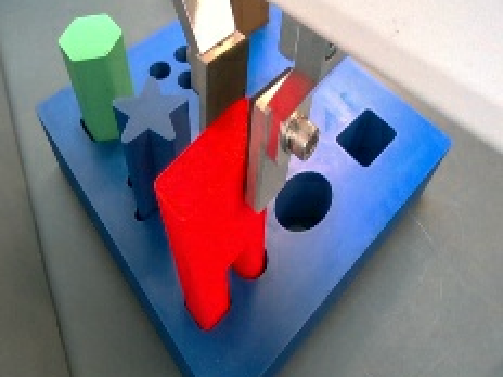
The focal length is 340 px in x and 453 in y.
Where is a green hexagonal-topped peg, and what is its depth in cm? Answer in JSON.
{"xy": [94, 48], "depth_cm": 21.4}
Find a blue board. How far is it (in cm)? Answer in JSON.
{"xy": [371, 148], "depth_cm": 28.2}
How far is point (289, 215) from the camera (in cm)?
26.6
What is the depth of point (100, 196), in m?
0.230
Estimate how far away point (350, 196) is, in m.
0.230
